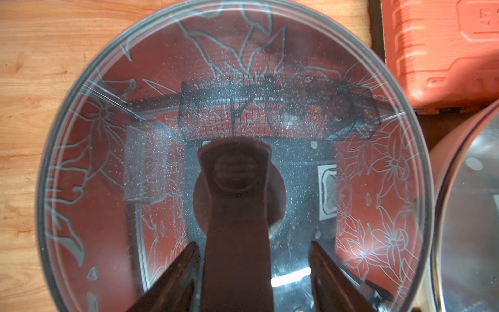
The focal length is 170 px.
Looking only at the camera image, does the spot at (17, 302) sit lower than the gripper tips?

yes

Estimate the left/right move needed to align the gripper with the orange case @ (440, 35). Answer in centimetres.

right: 20.0 cm

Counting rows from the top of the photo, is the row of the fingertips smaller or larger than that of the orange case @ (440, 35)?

larger

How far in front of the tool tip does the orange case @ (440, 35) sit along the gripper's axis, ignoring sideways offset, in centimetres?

15.4 cm

